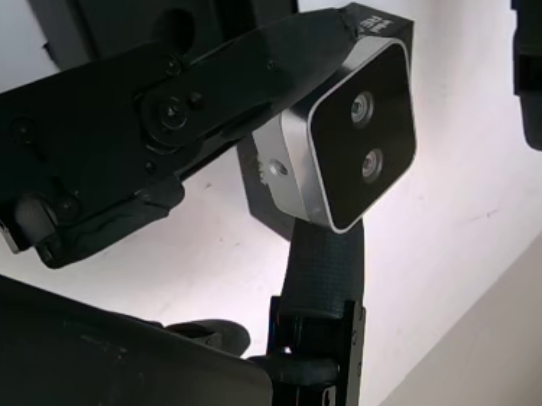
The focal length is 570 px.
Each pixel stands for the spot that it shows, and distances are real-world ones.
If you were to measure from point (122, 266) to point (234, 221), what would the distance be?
0.075m

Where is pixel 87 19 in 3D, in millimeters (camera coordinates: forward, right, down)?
(166, -54, -54)

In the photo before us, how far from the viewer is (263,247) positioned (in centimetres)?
36.3

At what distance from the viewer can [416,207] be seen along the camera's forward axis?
0.502m

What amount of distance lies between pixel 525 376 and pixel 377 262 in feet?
2.433

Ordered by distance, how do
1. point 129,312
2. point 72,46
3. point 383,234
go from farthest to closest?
point 383,234, point 129,312, point 72,46

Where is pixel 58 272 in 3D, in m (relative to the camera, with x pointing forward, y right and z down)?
(0.252, -0.097, 0.032)

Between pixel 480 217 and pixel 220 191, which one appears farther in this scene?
pixel 480 217

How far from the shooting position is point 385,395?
0.720m

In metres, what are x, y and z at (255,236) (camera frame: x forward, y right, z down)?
(0.350, -0.010, 0.021)

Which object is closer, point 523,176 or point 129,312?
point 129,312

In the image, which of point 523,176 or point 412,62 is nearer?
point 412,62

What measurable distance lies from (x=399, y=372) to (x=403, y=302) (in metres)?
0.160

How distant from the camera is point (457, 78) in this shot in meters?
0.436

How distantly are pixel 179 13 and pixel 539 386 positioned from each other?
1.093 meters

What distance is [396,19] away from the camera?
0.946 feet

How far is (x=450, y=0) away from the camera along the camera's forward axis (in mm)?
376

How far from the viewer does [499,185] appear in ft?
2.049

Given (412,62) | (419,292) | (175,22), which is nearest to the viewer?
(175,22)

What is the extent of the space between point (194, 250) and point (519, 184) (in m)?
0.485

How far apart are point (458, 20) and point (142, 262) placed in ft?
0.882

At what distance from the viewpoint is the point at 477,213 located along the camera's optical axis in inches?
24.39

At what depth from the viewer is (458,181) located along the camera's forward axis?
0.540 m
